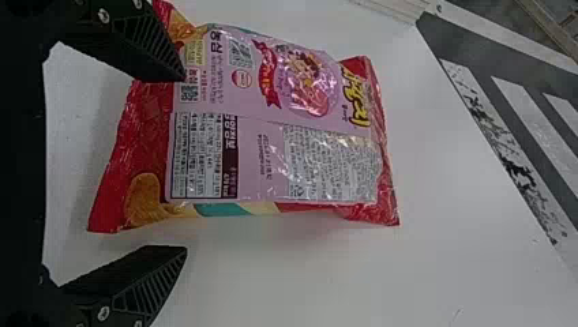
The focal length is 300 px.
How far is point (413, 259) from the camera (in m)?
0.267
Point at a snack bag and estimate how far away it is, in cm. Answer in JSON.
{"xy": [209, 160], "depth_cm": 18.5}
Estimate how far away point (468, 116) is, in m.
0.466
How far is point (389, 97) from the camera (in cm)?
39.9
